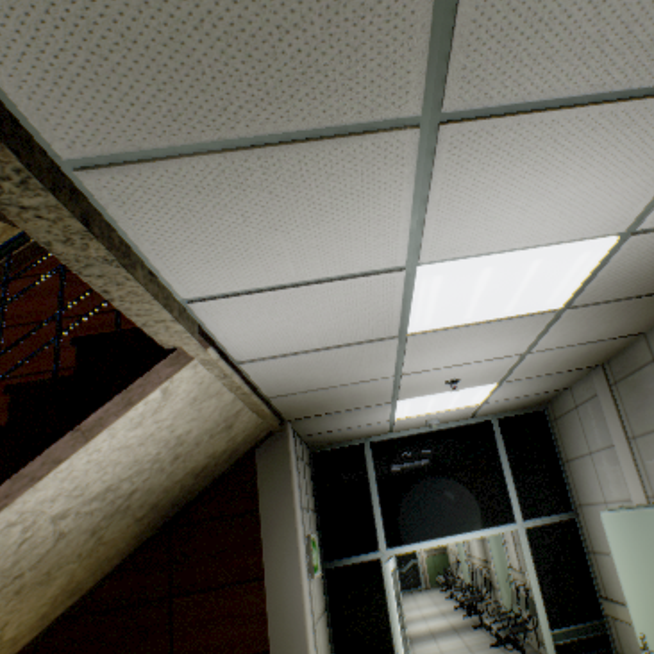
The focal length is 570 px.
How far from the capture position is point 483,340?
148 inches

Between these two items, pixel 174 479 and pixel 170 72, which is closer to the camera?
pixel 170 72

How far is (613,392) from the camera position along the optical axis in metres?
5.10

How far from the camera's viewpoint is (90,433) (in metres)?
2.83

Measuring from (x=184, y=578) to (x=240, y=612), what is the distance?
1.71ft

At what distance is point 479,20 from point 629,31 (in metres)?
0.41

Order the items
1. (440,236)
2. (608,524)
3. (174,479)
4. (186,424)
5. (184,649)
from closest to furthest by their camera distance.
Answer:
(440,236) → (186,424) → (174,479) → (184,649) → (608,524)

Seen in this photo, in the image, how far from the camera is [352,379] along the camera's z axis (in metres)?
4.25

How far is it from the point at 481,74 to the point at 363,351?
238 centimetres

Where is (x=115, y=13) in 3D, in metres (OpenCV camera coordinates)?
(-0.41, -0.62, 1.11)

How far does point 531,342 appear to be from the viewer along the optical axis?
13.2 feet

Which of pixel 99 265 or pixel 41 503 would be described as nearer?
pixel 99 265

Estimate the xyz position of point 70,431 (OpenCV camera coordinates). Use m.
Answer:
(-1.07, 0.42, 2.69)

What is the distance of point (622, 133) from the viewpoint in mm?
1662

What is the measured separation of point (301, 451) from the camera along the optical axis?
6390mm

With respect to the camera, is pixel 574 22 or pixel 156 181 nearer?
pixel 574 22

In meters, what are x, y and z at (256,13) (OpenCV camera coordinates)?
(-0.14, -0.65, 1.13)

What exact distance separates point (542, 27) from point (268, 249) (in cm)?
123

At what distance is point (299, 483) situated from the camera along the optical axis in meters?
5.68

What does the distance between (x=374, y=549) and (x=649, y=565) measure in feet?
9.92

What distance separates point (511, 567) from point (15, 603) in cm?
910

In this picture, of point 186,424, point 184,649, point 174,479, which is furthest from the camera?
point 184,649

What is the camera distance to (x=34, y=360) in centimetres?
574
